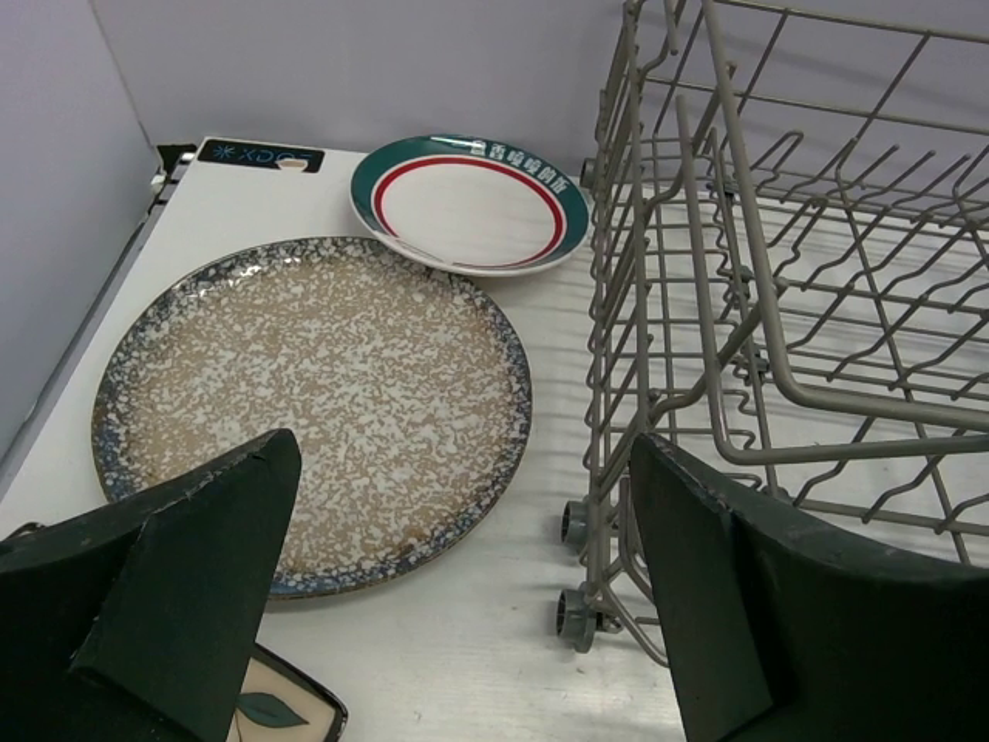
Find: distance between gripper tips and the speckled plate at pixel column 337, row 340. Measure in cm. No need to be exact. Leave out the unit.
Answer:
30
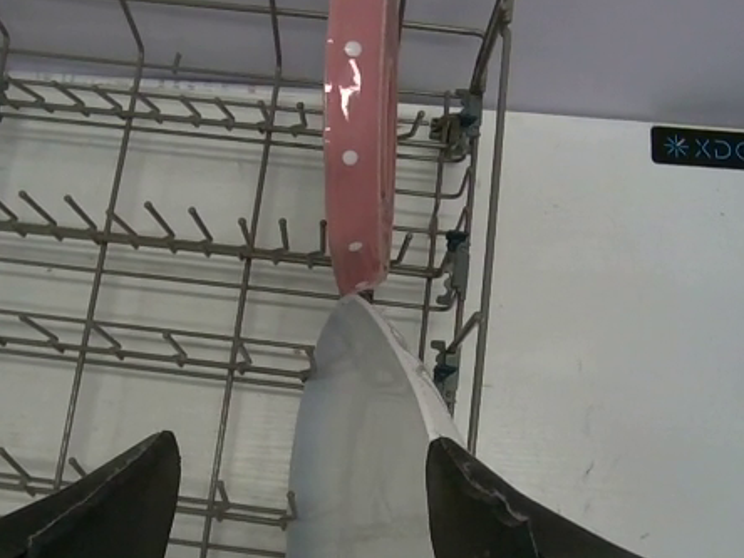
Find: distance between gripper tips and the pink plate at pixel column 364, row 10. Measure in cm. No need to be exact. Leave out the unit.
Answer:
24
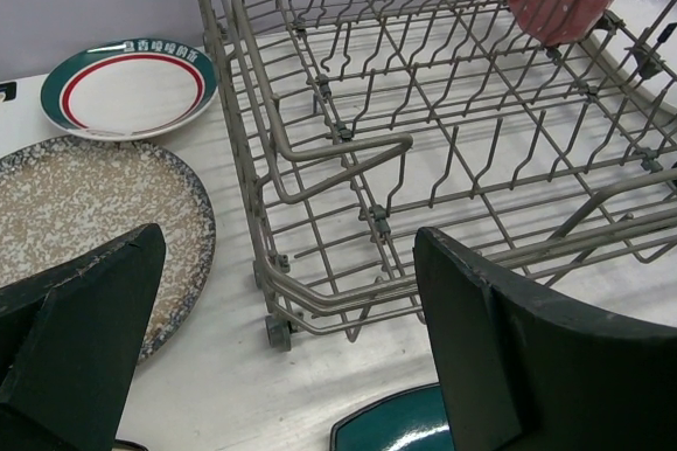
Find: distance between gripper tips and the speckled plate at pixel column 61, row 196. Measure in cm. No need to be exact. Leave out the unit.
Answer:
39
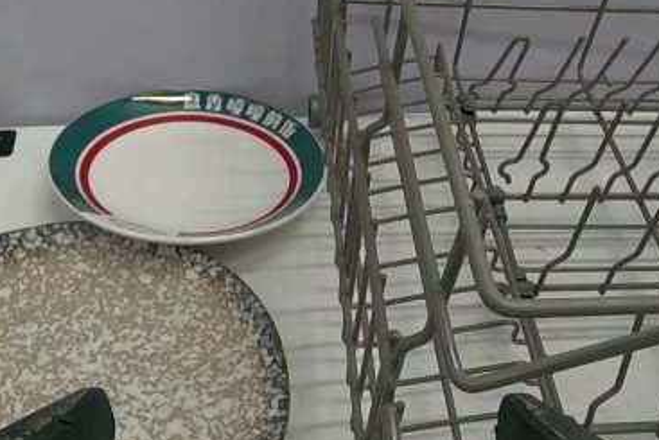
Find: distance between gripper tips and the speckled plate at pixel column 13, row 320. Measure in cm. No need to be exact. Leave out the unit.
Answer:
35
